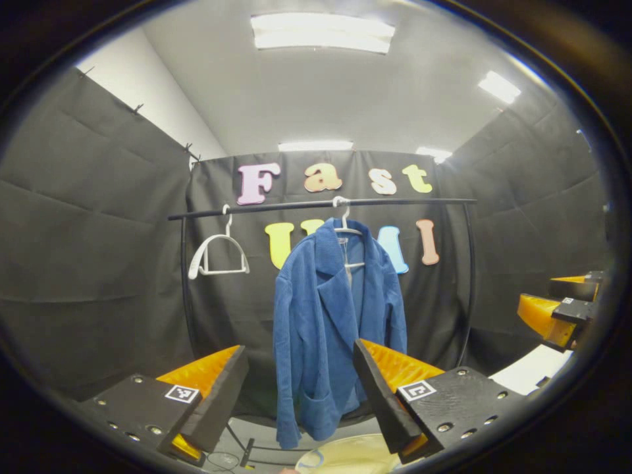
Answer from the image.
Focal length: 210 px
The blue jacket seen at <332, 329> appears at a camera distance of 19.9 centimeters.
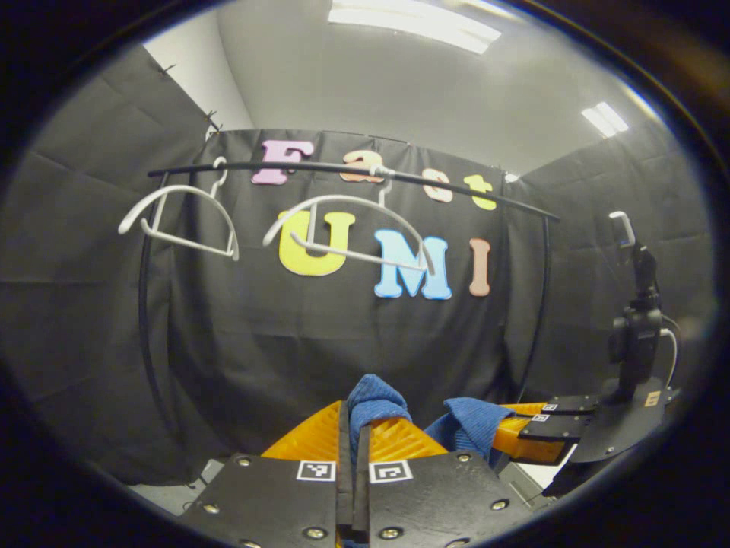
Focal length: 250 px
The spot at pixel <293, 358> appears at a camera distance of 87.3 centimeters.
